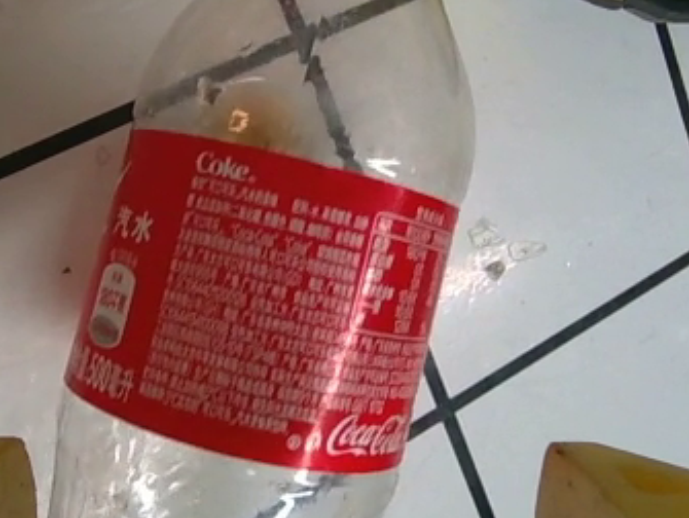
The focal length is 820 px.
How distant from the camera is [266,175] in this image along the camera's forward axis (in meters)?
0.117

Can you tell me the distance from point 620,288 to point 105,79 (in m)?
0.149

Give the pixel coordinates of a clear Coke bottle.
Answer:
(278, 303)

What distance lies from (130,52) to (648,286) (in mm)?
156

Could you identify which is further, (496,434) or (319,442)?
(496,434)

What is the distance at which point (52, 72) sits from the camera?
0.160 meters

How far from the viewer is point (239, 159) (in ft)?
0.384

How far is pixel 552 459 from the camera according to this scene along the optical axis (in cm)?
9.4

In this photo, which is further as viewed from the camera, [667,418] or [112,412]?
[667,418]

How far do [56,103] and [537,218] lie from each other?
12.4 centimetres

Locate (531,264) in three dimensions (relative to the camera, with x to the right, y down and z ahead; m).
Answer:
(0.048, 0.001, 0.218)

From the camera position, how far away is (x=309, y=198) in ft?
0.388

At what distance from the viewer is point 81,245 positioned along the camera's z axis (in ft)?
0.553

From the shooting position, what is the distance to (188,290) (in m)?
0.118

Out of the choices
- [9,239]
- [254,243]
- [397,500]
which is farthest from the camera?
[397,500]

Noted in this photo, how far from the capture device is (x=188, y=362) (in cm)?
11.8

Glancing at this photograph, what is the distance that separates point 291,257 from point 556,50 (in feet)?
0.407

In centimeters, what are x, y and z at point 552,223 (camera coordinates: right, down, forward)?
(5.4, -1.0, 21.9)
